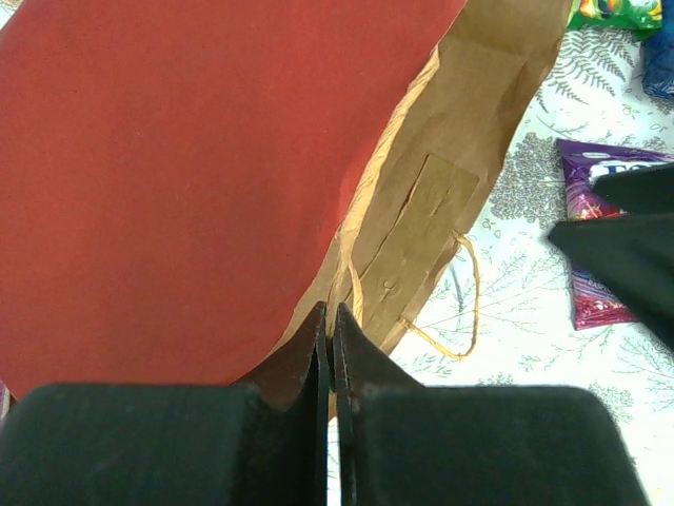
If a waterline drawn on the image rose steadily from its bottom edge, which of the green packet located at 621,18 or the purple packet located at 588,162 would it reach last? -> the green packet
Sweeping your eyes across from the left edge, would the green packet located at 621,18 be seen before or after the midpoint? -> after
